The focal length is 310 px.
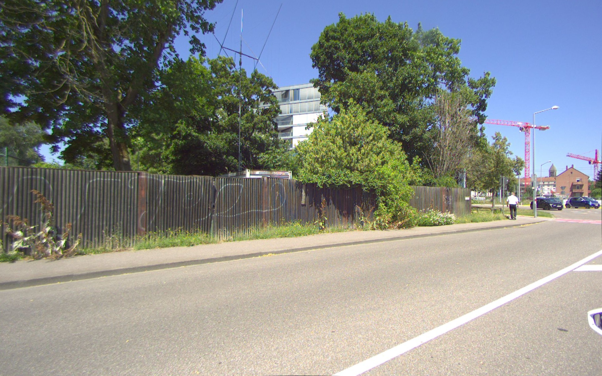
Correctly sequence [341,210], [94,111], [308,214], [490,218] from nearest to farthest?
1. [308,214]
2. [341,210]
3. [94,111]
4. [490,218]

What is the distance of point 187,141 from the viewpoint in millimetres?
26906

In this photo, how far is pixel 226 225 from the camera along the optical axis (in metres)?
10.2

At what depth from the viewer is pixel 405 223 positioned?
1494cm

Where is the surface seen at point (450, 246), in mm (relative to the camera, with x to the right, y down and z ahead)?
(4419, 1628, 9292)

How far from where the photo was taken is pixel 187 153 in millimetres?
30411

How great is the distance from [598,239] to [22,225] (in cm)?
1726

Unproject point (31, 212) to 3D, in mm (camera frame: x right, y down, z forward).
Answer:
(-6472, 512, 7361)

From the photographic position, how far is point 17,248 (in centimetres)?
714

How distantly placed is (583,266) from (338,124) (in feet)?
38.1

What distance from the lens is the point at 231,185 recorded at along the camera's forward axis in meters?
10.3

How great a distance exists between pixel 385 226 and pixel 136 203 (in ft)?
32.4

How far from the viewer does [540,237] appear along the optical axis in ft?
37.9

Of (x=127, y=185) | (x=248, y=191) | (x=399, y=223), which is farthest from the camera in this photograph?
(x=399, y=223)

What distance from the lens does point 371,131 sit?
57.1ft

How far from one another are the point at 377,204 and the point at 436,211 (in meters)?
4.16

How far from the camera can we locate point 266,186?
439 inches

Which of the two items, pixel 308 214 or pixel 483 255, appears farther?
pixel 308 214

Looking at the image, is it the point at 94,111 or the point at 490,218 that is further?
the point at 490,218

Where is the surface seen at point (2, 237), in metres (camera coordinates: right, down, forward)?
(-6.84, 1.02, 7.02)

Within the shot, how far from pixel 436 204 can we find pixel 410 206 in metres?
4.45

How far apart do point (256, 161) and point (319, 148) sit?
16.7 meters
